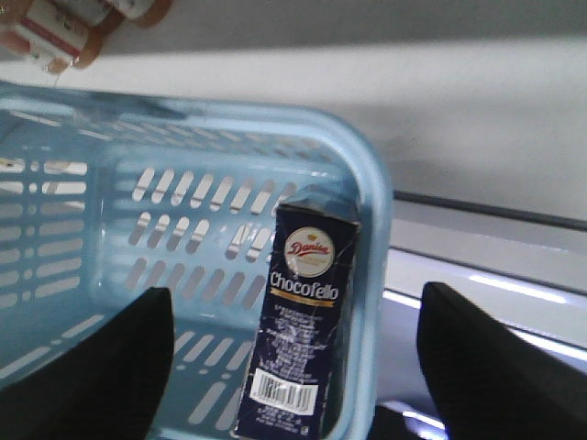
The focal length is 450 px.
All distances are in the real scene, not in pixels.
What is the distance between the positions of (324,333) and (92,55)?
0.585 metres

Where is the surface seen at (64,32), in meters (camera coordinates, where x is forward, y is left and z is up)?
(0.599, 0.298, 0.224)

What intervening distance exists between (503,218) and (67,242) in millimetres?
350

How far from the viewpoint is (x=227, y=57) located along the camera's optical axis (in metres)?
0.561

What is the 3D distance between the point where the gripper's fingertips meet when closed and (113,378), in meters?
0.049

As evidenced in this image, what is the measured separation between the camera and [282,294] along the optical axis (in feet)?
0.698

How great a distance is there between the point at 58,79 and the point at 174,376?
52.6cm

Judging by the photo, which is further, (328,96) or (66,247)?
(328,96)

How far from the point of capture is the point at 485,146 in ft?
1.147

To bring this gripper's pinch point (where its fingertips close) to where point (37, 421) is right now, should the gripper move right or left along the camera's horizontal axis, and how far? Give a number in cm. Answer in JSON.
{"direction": "left", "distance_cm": 3.5}

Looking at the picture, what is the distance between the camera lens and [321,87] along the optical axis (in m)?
0.464

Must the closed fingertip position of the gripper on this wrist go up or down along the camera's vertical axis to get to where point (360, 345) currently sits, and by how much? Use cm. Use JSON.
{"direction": "down", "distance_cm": 3.2}

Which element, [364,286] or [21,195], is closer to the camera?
[364,286]

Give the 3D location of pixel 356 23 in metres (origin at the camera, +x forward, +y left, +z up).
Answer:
(0.461, -0.063, 0.182)

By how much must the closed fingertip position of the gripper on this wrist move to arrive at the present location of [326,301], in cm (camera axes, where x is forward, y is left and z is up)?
(8.8, -1.5, -1.4)

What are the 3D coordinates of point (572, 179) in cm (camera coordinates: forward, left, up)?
(31.1, -18.9, 1.7)

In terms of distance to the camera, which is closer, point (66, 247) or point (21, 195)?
point (21, 195)

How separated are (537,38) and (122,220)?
37.3cm

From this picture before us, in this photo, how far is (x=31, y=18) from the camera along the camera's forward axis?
56.8cm

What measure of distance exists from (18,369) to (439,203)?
331 mm

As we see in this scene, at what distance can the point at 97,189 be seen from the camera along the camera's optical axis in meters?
0.406

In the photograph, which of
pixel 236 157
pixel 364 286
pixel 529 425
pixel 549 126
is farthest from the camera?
pixel 236 157

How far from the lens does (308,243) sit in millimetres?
210

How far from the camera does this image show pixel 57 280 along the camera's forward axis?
0.383 m

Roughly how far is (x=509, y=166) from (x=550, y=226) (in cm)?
5.1

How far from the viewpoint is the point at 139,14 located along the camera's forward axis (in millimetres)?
592

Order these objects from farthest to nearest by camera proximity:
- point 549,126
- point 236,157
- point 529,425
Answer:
point 236,157 → point 549,126 → point 529,425
